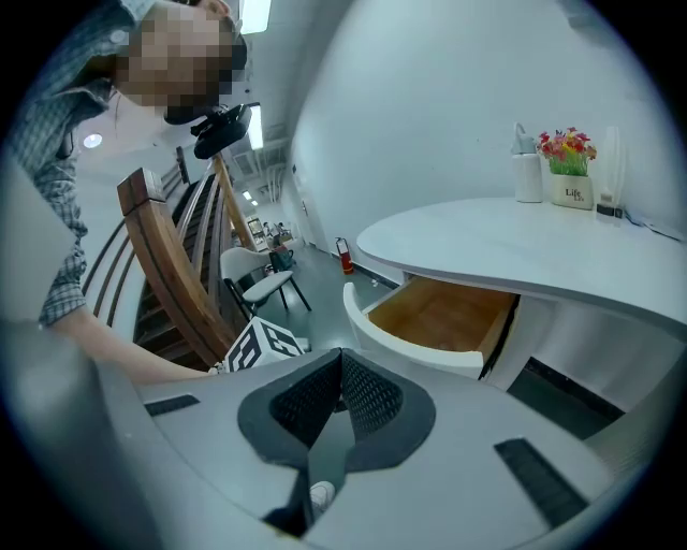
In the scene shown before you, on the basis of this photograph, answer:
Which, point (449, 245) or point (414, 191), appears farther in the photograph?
point (414, 191)

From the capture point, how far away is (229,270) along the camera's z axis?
1.14m

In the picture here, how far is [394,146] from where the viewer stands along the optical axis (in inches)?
29.88

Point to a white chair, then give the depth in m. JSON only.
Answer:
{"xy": [257, 285], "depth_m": 1.275}

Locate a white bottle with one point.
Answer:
[526, 172]

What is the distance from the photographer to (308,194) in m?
2.73

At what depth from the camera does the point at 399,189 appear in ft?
2.90

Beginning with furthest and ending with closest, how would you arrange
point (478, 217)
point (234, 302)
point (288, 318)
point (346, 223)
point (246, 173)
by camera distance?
point (246, 173), point (346, 223), point (288, 318), point (234, 302), point (478, 217)

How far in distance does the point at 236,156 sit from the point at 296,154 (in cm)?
126.2

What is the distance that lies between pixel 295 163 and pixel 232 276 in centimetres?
255.2

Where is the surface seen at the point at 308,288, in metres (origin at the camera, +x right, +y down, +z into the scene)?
(-0.455, 0.216, 2.048)

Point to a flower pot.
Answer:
(569, 181)

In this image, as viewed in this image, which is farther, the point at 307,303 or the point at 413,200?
the point at 307,303

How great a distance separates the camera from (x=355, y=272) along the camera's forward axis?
2.00 m

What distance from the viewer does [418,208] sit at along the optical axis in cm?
52.0

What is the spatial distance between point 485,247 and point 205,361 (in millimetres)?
1067

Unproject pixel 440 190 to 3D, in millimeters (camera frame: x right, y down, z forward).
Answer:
(448, -375, 649)

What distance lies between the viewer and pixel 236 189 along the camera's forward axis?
3.84 m

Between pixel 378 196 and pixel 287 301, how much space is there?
1.52 metres

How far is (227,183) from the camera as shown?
1.95 meters

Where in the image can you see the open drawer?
(439, 318)
